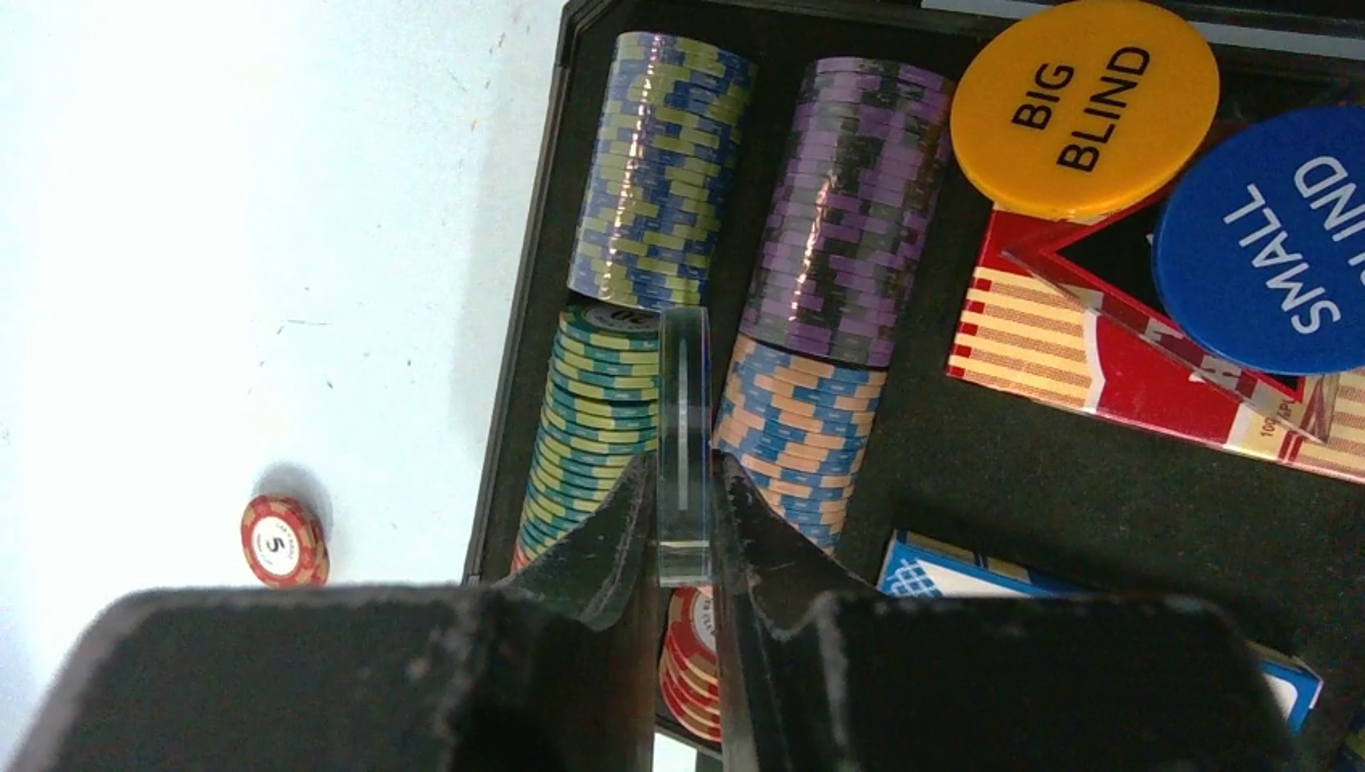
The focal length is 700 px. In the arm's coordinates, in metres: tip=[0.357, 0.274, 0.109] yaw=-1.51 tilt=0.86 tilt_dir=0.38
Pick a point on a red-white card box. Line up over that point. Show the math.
Red-white card box: pixel (1111, 346)
Where the gripper would land: (781, 418)
Offset right in the picture ≈ 0.086 m
Offset up in the picture ≈ 0.027 m
Picture right, in the arm's axes = (cos(yaw), sin(yaw)) = (cos(-1.51), sin(-1.51)) = (0.061, -0.998)
Picture up, in the arm's axes = (-sin(yaw), cos(yaw)) = (0.998, 0.061)
Move = offset right × picture right + offset up × picture up = 0.086 × (0.061, -0.998) + 0.027 × (0.998, 0.061) = (0.032, -0.084) m
Target = tip + move = (0.357, 0.274) + (0.032, -0.084) = (0.389, 0.190) m
Length of the move = √(0.032² + (-0.084)²) = 0.090 m
Lined up already (within 0.02 m)? 0.090 ≥ 0.02, so no
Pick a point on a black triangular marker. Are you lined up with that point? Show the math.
Black triangular marker: pixel (1127, 266)
Where the gripper would land: (781, 418)
Offset right in the picture ≈ 0.087 m
Offset up in the picture ≈ 0.044 m
Picture right, in the arm's axes = (cos(yaw), sin(yaw)) = (cos(-1.51), sin(-1.51)) = (0.061, -0.998)
Picture up, in the arm's axes = (-sin(yaw), cos(yaw)) = (0.998, 0.061)
Move = offset right × picture right + offset up × picture up = 0.087 × (0.061, -0.998) + 0.044 × (0.998, 0.061) = (0.049, -0.084) m
Target = tip + move = (0.357, 0.274) + (0.049, -0.084) = (0.406, 0.190) m
Length of the move = √(0.049² + (-0.084)²) = 0.097 m
Lined up (within 0.02 m)? 0.097 ≥ 0.02, so no
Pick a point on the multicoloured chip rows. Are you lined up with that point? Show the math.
Multicoloured chip rows: pixel (660, 169)
Where the gripper would land: (781, 418)
Offset right in the picture ≈ -0.015 m
Offset up in the picture ≈ 0.070 m
Picture right, in the arm's axes = (cos(yaw), sin(yaw)) = (cos(-1.51), sin(-1.51)) = (0.061, -0.998)
Picture up, in the arm's axes = (-sin(yaw), cos(yaw)) = (0.998, 0.061)
Move = offset right × picture right + offset up × picture up = -0.015 × (0.061, -0.998) + 0.070 × (0.998, 0.061) = (0.069, 0.019) m
Target = tip + move = (0.357, 0.274) + (0.069, 0.019) = (0.426, 0.293) m
Length of the move = √(0.069² + 0.019²) = 0.072 m
Lined up (within 0.02 m)? 0.072 ≥ 0.02, so no
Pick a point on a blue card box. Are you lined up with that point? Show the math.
Blue card box: pixel (950, 571)
Where the gripper would land: (781, 418)
Offset right in the picture ≈ 0.055 m
Offset up in the picture ≈ -0.027 m
Picture right, in the arm's axes = (cos(yaw), sin(yaw)) = (cos(-1.51), sin(-1.51)) = (0.061, -0.998)
Picture up, in the arm's axes = (-sin(yaw), cos(yaw)) = (0.998, 0.061)
Move = offset right × picture right + offset up × picture up = 0.055 × (0.061, -0.998) + (-0.027) × (0.998, 0.061) = (-0.024, -0.057) m
Target = tip + move = (0.357, 0.274) + (-0.024, -0.057) = (0.333, 0.217) m
Length of the move = √((-0.024)² + (-0.057)²) = 0.062 m
Lined up (within 0.02 m)? 0.062 ≥ 0.02, so no
